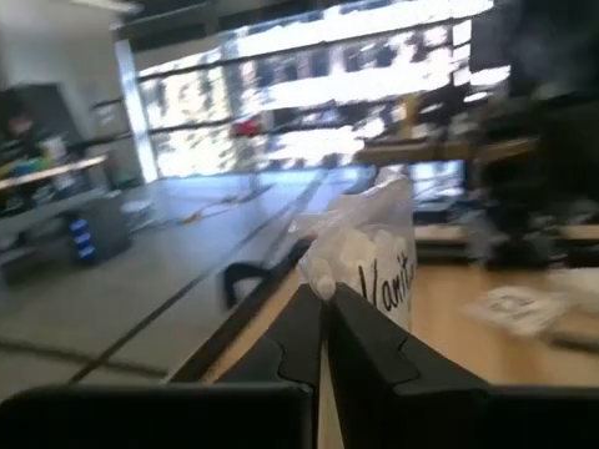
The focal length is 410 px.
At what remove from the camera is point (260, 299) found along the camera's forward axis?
0.62m

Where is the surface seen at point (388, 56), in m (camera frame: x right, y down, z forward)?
(0.839, -1.582, 3.828)

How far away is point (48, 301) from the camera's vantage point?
288.3 centimetres

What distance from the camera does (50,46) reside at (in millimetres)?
4206

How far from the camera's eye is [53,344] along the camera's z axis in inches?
89.51

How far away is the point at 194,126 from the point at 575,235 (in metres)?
4.65

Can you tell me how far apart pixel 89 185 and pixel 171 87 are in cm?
165.7

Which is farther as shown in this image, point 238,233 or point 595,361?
point 238,233

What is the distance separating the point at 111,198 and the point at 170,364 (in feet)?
7.16

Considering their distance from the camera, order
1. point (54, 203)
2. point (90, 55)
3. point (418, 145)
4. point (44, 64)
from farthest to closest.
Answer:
point (90, 55)
point (44, 64)
point (54, 203)
point (418, 145)

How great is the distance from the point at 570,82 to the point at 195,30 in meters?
4.92

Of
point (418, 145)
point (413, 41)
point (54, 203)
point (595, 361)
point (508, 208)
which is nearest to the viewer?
point (595, 361)

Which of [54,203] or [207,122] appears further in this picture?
[207,122]

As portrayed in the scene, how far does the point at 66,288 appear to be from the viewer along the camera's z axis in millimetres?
3069

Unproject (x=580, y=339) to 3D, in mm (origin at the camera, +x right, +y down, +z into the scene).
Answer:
(307, 126, 442)

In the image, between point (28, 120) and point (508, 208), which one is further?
point (28, 120)

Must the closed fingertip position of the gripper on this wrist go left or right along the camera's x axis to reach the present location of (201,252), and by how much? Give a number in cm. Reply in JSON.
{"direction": "left", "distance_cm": 84.1}

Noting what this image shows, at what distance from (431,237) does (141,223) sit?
402.0cm

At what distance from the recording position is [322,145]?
432.8cm

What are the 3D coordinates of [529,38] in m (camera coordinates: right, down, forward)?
(0.171, -0.139, 0.302)

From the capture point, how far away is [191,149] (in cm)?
490.7

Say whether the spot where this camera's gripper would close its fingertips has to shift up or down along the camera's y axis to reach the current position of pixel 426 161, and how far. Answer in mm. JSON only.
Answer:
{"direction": "up", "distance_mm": 297}

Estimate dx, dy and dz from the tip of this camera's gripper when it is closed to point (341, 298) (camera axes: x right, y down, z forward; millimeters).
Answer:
(2, -3, -15)

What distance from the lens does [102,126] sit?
179.82 inches

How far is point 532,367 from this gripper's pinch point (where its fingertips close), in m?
0.41

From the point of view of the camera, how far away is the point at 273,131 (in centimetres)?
445.8

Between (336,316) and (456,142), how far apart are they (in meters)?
1.87
